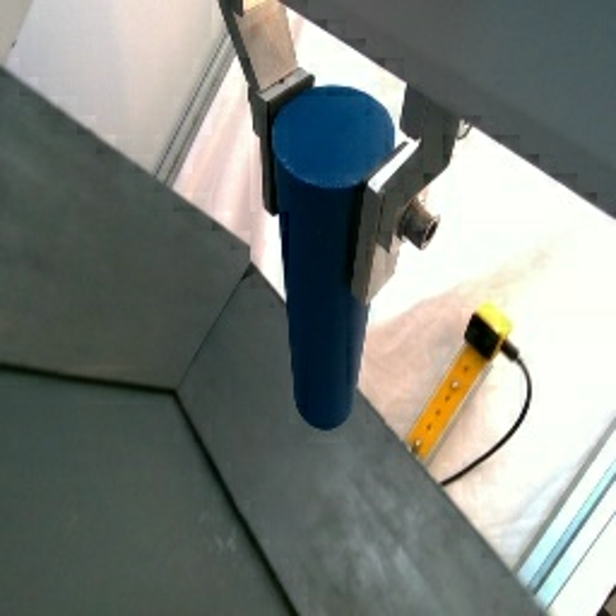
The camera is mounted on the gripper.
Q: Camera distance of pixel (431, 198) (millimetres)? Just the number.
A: 614
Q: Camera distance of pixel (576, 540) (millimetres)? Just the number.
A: 426
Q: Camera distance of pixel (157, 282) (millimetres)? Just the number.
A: 485
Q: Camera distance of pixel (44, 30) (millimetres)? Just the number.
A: 693
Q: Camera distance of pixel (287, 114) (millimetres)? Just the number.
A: 127
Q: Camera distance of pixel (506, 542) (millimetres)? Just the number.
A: 484
